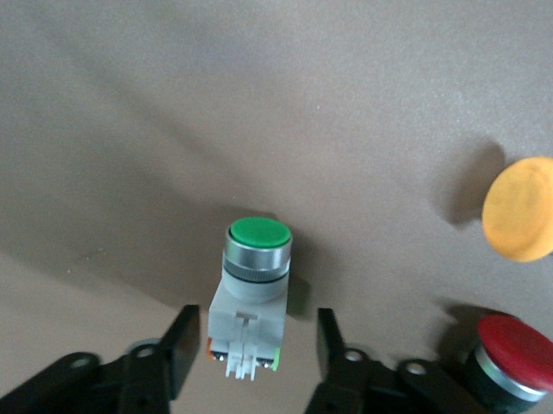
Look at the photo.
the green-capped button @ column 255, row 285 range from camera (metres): 0.126
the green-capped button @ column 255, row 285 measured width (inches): 1.1
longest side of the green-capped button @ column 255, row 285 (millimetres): 67
